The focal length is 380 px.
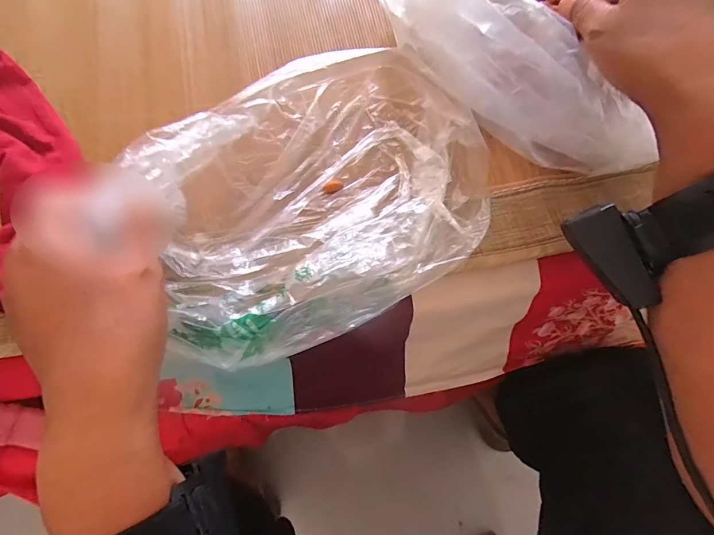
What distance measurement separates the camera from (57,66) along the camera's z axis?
329mm

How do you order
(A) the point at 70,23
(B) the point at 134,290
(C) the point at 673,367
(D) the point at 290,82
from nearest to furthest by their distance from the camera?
1. (B) the point at 134,290
2. (C) the point at 673,367
3. (D) the point at 290,82
4. (A) the point at 70,23

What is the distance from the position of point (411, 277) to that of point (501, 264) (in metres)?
0.084

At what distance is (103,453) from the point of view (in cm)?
17.2

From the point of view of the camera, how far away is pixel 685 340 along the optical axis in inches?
9.05

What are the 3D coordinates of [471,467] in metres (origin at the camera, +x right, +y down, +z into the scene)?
(0.291, 0.509, 0.971)

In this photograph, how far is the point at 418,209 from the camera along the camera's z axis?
0.927 feet

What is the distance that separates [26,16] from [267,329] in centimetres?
37.0

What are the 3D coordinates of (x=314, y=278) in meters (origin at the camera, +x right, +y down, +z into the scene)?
(-0.029, 0.008, 0.260)

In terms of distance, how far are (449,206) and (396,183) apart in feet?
0.148

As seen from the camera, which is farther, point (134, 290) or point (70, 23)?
point (70, 23)

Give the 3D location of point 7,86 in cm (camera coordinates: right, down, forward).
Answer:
(-28.7, -14.8, 31.3)

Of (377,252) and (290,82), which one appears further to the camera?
(290,82)

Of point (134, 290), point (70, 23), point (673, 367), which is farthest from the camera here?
point (70, 23)

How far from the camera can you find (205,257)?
0.276m

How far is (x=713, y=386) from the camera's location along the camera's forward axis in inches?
8.68

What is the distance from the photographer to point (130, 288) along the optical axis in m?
0.196

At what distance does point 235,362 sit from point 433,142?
0.757 feet

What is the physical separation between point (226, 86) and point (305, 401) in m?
0.306

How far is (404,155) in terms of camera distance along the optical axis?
313 mm

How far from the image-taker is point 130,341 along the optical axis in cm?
18.8

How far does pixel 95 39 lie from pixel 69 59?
0.030 meters

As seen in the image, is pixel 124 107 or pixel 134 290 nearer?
pixel 134 290
